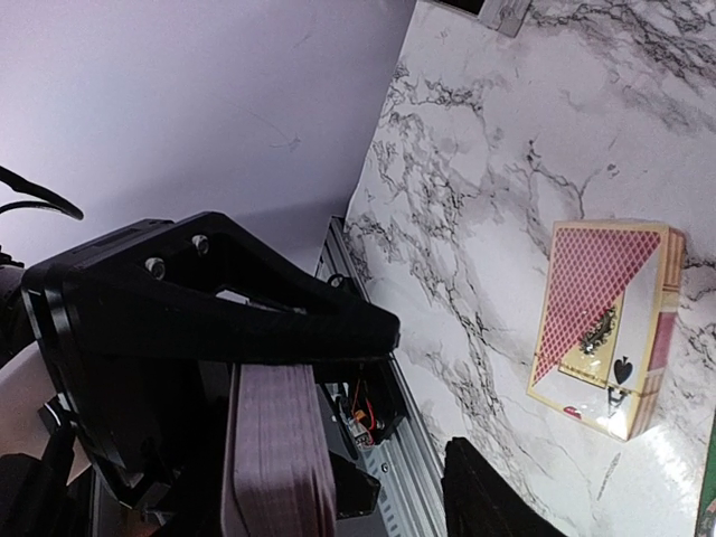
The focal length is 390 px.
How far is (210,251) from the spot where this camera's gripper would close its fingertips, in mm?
74

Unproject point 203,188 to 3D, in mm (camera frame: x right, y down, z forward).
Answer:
(-194, -103, 482)

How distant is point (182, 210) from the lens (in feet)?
1.62

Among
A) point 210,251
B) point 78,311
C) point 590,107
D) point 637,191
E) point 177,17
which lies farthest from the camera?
point 177,17

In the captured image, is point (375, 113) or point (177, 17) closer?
point (177, 17)

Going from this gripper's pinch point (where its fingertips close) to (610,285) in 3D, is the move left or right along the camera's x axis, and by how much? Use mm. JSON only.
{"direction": "right", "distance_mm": 111}

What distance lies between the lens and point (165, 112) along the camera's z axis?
0.40m

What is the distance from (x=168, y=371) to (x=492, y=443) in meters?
0.20

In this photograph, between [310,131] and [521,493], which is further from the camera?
[310,131]

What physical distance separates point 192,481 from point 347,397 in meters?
0.32

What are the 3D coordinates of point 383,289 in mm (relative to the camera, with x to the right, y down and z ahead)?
(35, 24, 393)

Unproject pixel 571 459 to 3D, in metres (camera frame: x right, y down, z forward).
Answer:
(0.117, 0.101, 0.162)

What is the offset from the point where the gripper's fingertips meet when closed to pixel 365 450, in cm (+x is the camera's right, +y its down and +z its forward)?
(1.6, 14.8, 29.4)

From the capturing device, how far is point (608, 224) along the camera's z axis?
0.467 ft

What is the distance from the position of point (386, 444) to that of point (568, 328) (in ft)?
0.82

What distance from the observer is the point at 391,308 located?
373mm

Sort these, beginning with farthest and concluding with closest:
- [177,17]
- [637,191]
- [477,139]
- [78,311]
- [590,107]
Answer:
[177,17] → [477,139] → [590,107] → [637,191] → [78,311]

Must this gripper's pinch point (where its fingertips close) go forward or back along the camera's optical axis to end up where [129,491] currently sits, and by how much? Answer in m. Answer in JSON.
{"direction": "forward", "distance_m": 0.021}

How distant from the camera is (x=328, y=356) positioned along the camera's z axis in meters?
0.09

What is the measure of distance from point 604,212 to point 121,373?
21.3 cm

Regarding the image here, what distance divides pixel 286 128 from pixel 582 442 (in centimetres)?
45.0

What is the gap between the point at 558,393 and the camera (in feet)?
0.52

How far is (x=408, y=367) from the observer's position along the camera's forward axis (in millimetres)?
330

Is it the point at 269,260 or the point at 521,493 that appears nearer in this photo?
the point at 269,260

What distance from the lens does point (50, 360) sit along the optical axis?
8.9 cm

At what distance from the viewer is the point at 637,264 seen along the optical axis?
0.13 m

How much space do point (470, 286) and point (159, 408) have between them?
214 mm
